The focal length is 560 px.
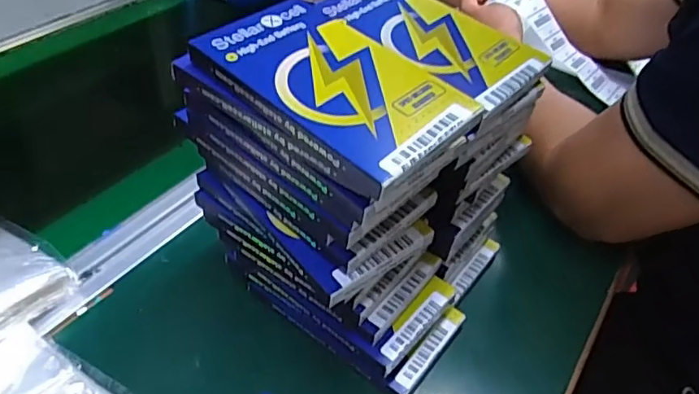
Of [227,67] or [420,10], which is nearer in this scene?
[227,67]

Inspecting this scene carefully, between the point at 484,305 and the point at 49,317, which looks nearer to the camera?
the point at 49,317

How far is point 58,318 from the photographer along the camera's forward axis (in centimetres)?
37.9

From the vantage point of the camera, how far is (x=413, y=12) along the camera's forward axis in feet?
1.16

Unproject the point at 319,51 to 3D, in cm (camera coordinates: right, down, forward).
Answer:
(-1.5, -7.5, 28.9)

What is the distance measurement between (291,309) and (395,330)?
0.07 meters

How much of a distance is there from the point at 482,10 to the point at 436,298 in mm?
403

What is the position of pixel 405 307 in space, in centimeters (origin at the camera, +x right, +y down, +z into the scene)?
(3.5, 6.9, 35.4)

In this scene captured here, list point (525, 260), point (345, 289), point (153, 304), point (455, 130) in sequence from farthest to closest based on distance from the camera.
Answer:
point (525, 260)
point (153, 304)
point (345, 289)
point (455, 130)

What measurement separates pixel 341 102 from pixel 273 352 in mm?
204

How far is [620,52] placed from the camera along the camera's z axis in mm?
649

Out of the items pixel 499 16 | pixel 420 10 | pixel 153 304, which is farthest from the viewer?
pixel 499 16

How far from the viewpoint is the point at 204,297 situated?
0.40m

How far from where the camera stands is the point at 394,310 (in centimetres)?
34.8

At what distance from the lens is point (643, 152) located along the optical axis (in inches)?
14.30

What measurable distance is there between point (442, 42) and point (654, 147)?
15.1 centimetres

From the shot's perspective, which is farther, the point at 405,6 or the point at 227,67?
the point at 405,6

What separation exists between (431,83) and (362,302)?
5.32 inches

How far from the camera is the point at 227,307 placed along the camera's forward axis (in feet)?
1.31

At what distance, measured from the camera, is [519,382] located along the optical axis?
586mm

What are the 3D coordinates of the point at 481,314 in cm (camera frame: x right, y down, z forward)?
(14.2, 12.6, 60.8)

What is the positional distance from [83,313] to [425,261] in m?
0.23

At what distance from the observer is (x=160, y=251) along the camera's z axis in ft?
1.41
